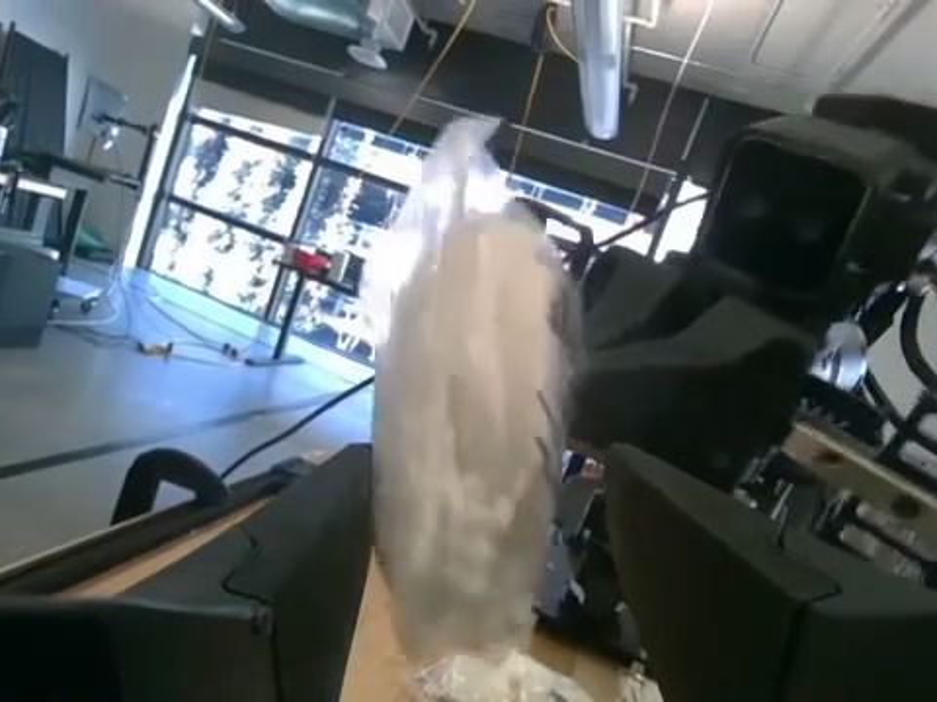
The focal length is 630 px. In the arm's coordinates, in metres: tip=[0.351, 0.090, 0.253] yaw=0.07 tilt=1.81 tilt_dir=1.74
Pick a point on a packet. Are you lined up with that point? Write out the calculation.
Packet: at (467, 390)
Going straight down, the gripper lands at: (499, 467)
Gap right in the image ≈ -0.009 m
Gap up in the image ≈ -0.001 m
Image right, in the arm's axes = (cos(yaw), sin(yaw)) = (cos(0.07), sin(0.07)) = (0.998, 0.070)
Image up, in the arm's axes = (-sin(yaw), cos(yaw)) = (-0.070, 0.998)
Move = gap right × image right + gap up × image up = -0.009 × (0.998, 0.070) + (-0.001) × (-0.070, 0.998) = (-0.009, -0.002) m
New position = tip + move = (0.351, 0.090) + (-0.009, -0.002) = (0.342, 0.088) m
Distance to move = √((-0.009)² + (-0.002)²) = 0.009 m
Lined up (within 0.02 m)? 0.009 < 0.02, so yes
